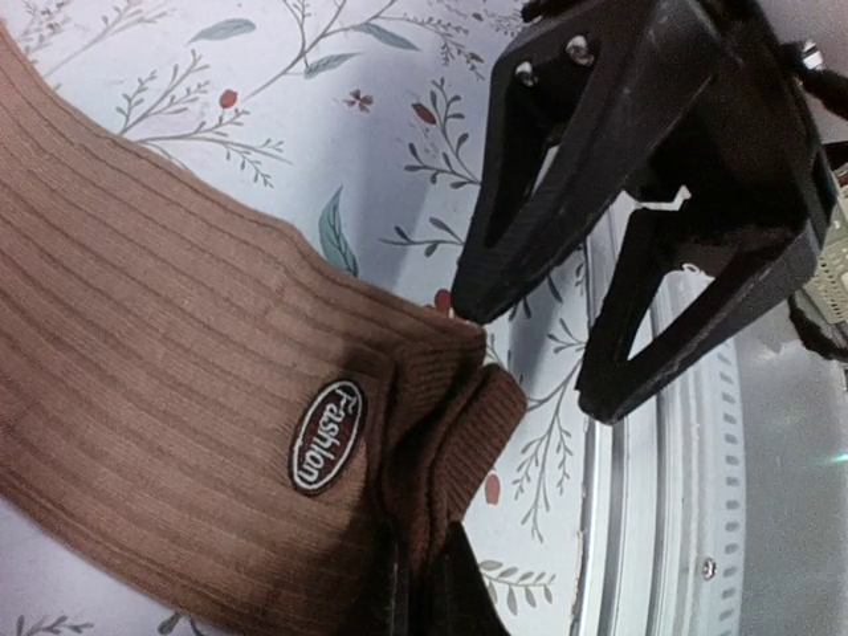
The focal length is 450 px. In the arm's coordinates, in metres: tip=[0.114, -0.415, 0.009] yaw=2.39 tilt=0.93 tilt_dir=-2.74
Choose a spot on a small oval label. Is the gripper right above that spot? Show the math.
Small oval label: at (325, 440)
Going straight down, the gripper lands at: (406, 536)
Error right in the picture ≈ -0.023 m
Error up in the picture ≈ 0.023 m
Picture right, in the arm's axes = (cos(yaw), sin(yaw)) = (cos(2.39), sin(2.39)) = (-0.731, 0.683)
Picture up, in the arm's axes = (-sin(yaw), cos(yaw)) = (-0.683, -0.731)
Move = error right × picture right + error up × picture up = -0.023 × (-0.731, 0.683) + 0.023 × (-0.683, -0.731) = (0.001, -0.033) m
New position = tip + move = (0.114, -0.415) + (0.001, -0.033) = (0.115, -0.448) m
Distance to move = √(0.001² + (-0.033)²) = 0.033 m
Lined up (within 0.02 m)? 0.033 ≥ 0.02, so no
